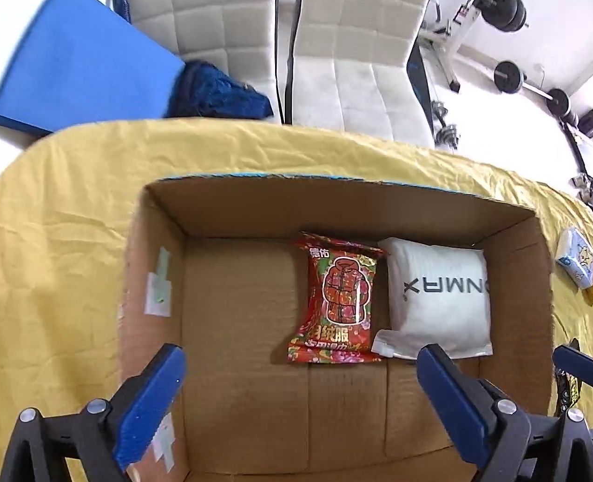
Q: what is distance between the spot at pixel 229,181 and the spot at pixel 160,341
(in cm)
A: Around 13.2 cm, point to point.
Q: How far is the spot at pixel 229,181 from me, looking through this camera? (in cm)
A: Close to 17.0 cm.
Q: the depth at the spot at pixel 293,61? (in cm)
A: I'd say 77.9 cm.
Q: How far away from the viewer does the spot at pixel 160,341 sit? (in cm)
A: 19.1 cm.
Q: Checking: how far is the spot at pixel 407,267 from my camera right now? (in cm)
A: I'd say 22.4 cm.
Q: Distance of the spot at pixel 345,99 from the lens? (in cm)
A: It's roughly 74.4 cm from the lens.
